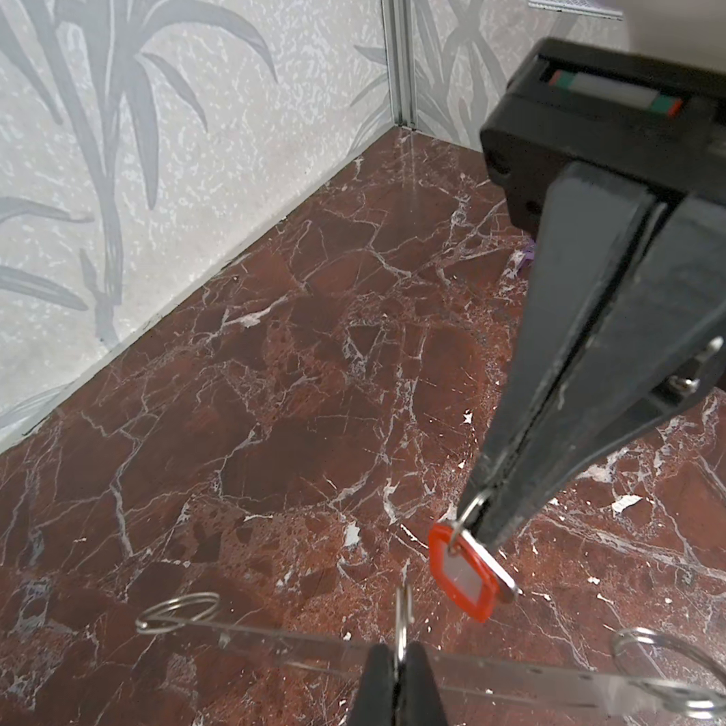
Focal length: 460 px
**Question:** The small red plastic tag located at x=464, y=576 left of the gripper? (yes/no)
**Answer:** No.

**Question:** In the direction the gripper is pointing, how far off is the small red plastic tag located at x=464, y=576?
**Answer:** Approximately 1.0 inches.

